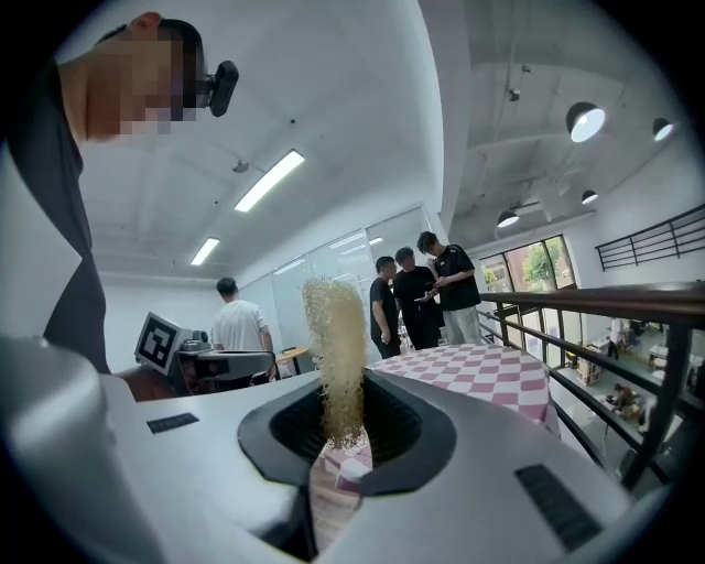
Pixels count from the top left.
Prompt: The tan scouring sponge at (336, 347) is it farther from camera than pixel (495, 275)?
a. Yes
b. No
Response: b

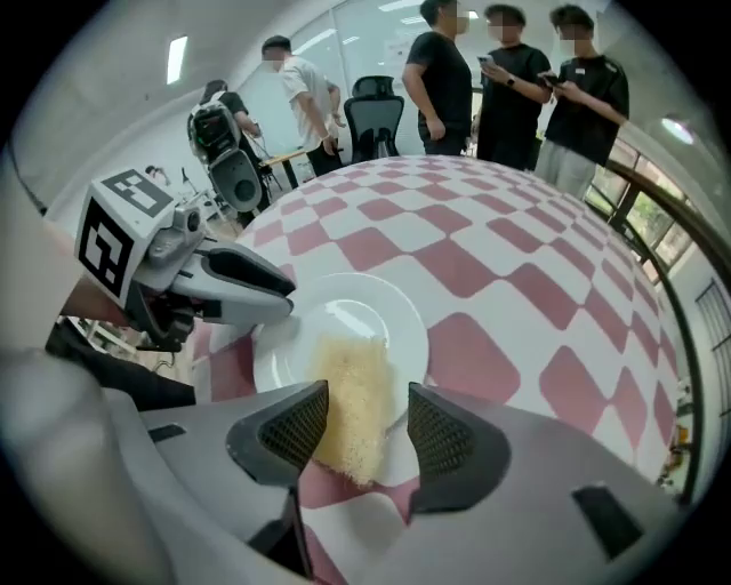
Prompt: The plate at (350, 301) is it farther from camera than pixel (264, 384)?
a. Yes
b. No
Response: a

